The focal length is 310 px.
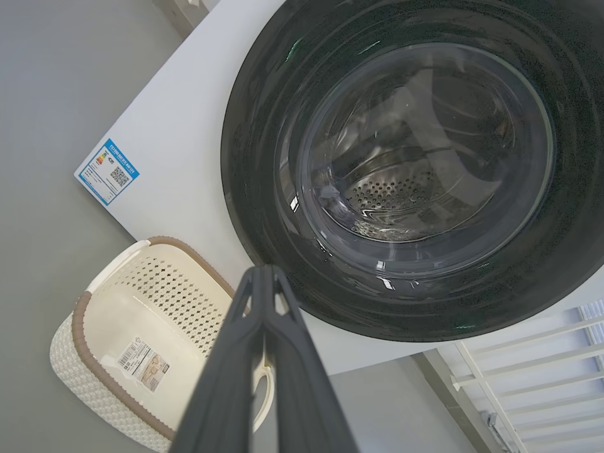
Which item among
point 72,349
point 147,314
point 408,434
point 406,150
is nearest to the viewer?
point 72,349

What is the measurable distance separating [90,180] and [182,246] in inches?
7.45

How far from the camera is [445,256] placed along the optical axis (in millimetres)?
445

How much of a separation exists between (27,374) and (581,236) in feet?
2.130

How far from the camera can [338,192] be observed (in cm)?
44.0

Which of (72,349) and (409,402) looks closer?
(72,349)

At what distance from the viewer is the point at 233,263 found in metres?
0.492

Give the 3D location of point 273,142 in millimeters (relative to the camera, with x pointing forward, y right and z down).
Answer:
(361, -35, -100)

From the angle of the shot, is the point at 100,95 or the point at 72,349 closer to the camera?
the point at 72,349

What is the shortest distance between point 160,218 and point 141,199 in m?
0.041

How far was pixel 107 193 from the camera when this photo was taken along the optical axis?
46.5 cm

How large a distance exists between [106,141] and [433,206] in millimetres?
466

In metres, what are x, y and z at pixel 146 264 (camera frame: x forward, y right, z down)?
(0.461, -0.243, 0.060)

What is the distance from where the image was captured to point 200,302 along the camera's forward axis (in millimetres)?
504

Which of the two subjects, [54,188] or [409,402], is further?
[409,402]

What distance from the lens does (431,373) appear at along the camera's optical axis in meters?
1.510

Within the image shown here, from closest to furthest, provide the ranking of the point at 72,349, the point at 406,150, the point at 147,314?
the point at 72,349 → the point at 406,150 → the point at 147,314

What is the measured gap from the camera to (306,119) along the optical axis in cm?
36.0

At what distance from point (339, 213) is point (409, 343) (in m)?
0.251

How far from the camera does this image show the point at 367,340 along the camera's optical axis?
0.529m

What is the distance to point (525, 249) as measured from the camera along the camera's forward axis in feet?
1.255

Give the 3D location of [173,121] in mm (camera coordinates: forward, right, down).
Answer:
(382, -168, -137)

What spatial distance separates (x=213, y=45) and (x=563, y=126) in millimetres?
373
